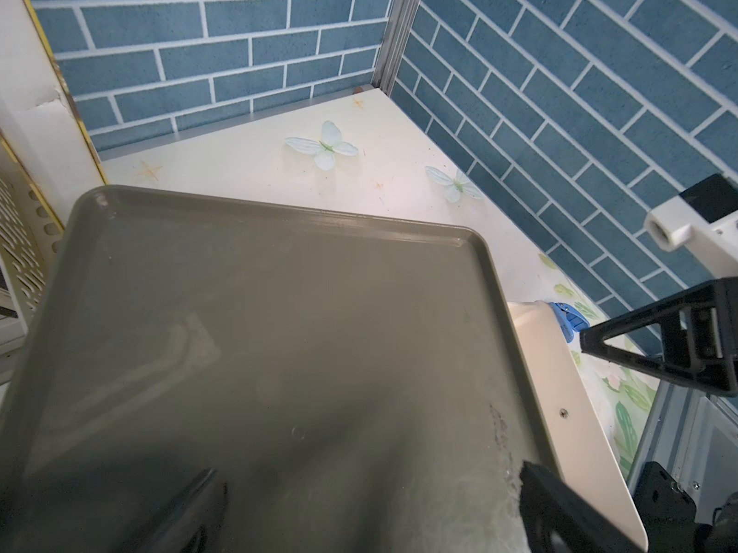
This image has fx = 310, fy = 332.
From where the picture was taken, point column 697, row 422 is about 46.2 centimeters away.
Point column 98, row 250 and point column 639, row 39 differ in depth, and the closer of them is point column 98, row 250.
From the camera's viewpoint, the closer of point column 679, row 130 and point column 209, row 378 is point column 209, row 378.
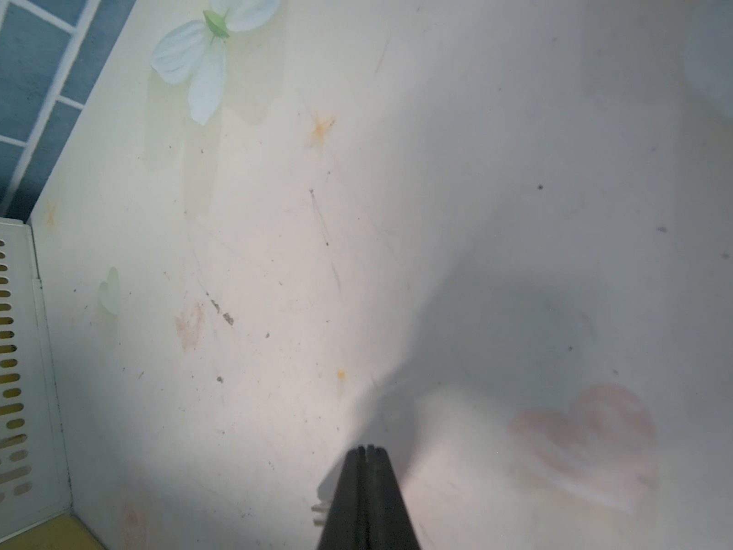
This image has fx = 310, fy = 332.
From where the picture was taken, point column 194, row 294 is about 18.4 centimeters away.
Point column 709, row 299 and point column 108, row 120 differ in depth, and the closer of them is point column 709, row 299.
From the camera's viewpoint, the closer of point column 3, row 233 and point column 587, row 459 is point column 587, row 459.
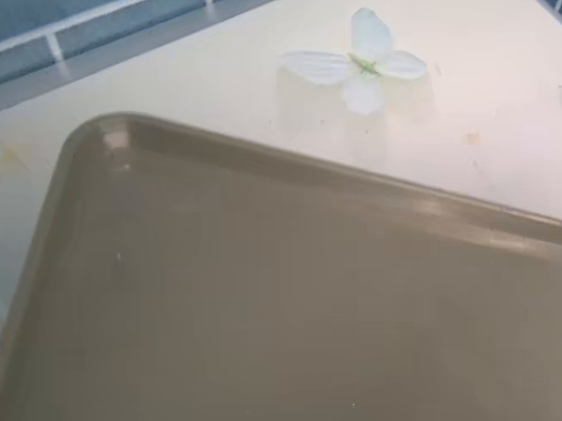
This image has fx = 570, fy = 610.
From where the picture was taken, point column 528, row 115 is about 47.1 centimeters away.
Point column 66, row 16 and point column 449, row 282 differ in depth, and the closer of them is point column 449, row 282.
From the camera's viewpoint, the closer of point column 197, row 77 and point column 35, row 285 is point column 35, row 285.
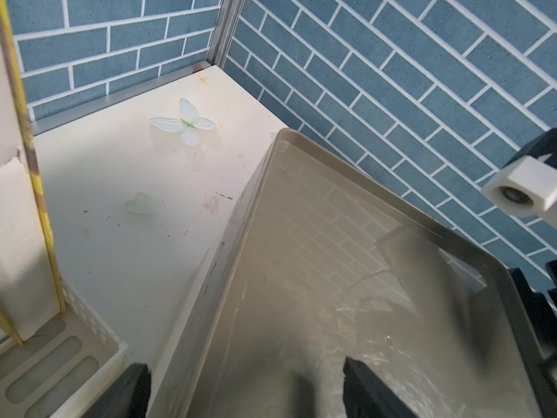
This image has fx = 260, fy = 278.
From where the picture was taken, point column 152, row 150 is about 37.0 centimeters away.
Point column 393, row 339 and point column 470, row 217 differ in depth, and the closer of them is point column 393, row 339.
From the camera's viewpoint, the closer of point column 417, row 230 and point column 332, row 312 is point column 332, row 312.
